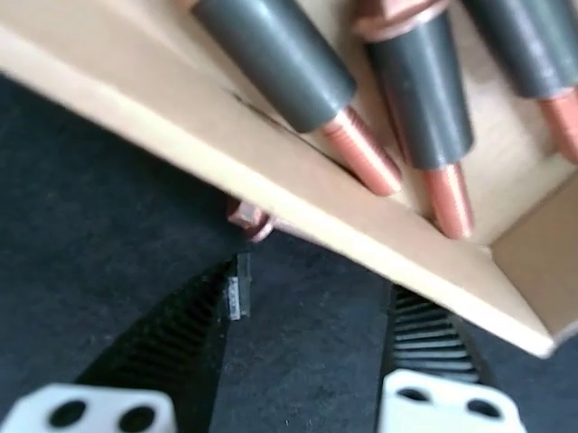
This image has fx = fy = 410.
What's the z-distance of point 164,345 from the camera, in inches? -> 3.3 in
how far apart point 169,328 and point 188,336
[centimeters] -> 0.4 cm
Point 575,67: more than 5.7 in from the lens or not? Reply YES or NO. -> NO
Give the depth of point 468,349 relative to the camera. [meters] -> 0.087 m
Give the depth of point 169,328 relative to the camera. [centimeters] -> 8.9 cm
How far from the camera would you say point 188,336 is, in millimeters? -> 90 mm
